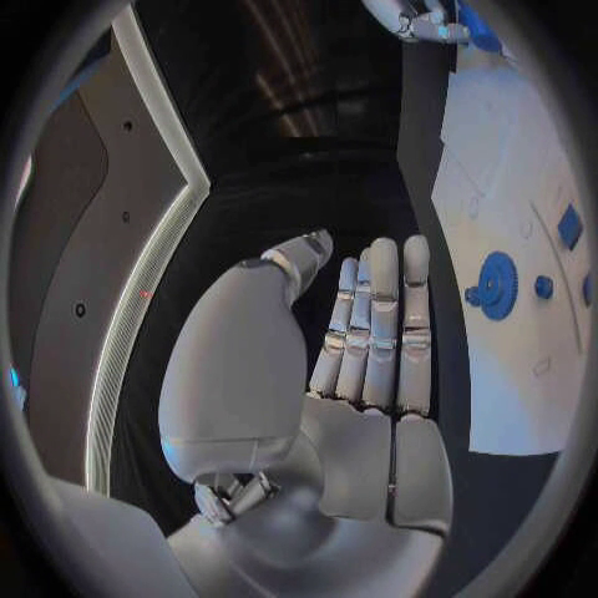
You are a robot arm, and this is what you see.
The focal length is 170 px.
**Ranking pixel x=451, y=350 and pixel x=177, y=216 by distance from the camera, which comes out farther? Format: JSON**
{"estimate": "pixel x=177, y=216"}

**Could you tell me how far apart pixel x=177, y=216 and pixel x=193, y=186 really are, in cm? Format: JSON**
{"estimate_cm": 29.8}

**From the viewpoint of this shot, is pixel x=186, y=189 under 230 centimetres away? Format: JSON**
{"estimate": true}

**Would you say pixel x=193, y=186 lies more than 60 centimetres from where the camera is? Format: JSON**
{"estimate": true}

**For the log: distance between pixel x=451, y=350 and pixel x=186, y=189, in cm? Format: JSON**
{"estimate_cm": 187.2}

